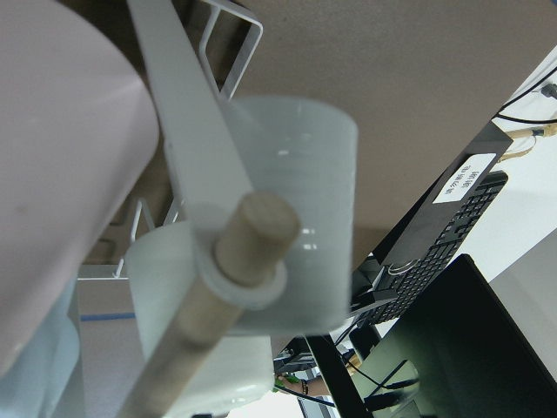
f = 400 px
Guess how far the spot at pixel [14, 386] is from the lens. In centimetres, please.
Answer: Depth: 12.4 cm.
How far does the camera sit from the spot at pixel [102, 38] (centimetres)?
Answer: I'd estimate 10.9 cm.
Tell me how far into the scene the spot at pixel [95, 374] sits, measured from the camera. In centimetres, please.
Answer: It's roughly 46.0 cm from the lens.
From where the camera stands, is the spot at pixel [479, 301] or the spot at pixel [233, 75] closer?
Answer: That would be the spot at pixel [233, 75].
which one closer to camera, the spot at pixel [247, 358] or the spot at pixel [129, 230]?
Answer: That's the spot at pixel [247, 358].
What is the true 3D distance from the spot at pixel [247, 358] to the spot at pixel [479, 301] (centimetres)?
Answer: Approximately 38.0 cm.
